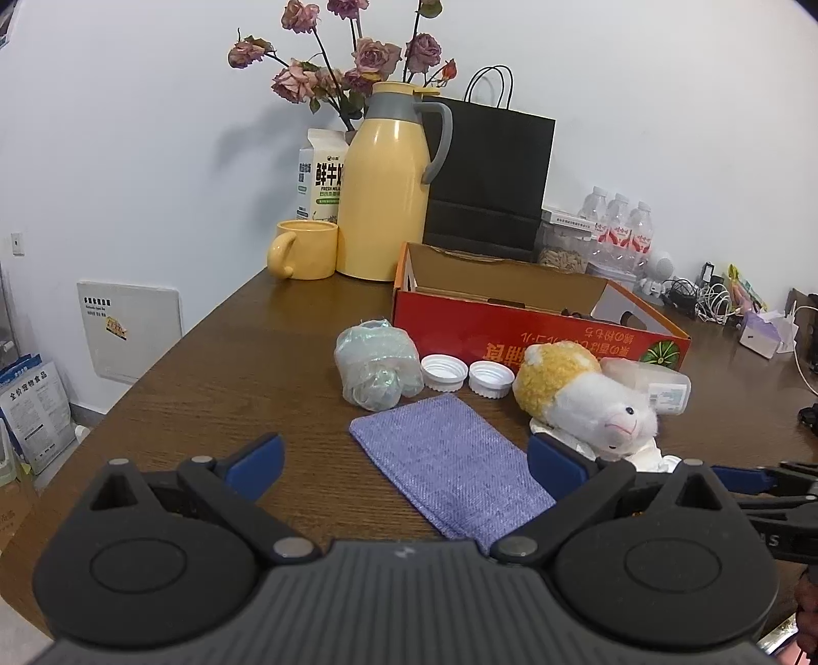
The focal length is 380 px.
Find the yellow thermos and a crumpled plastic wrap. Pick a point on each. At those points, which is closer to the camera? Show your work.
Yellow thermos: pixel (389, 184), depth: about 51.8 cm
Crumpled plastic wrap: pixel (376, 369), depth: about 26.6 cm
Comparison: 26.6 < 51.8
Closer to the camera: crumpled plastic wrap
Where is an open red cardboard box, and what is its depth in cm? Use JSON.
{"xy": [532, 333], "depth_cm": 33.5}
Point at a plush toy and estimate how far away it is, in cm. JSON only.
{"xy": [583, 399], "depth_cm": 24.2}
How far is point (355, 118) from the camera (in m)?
0.603
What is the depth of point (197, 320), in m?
0.896
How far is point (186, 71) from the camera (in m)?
0.624
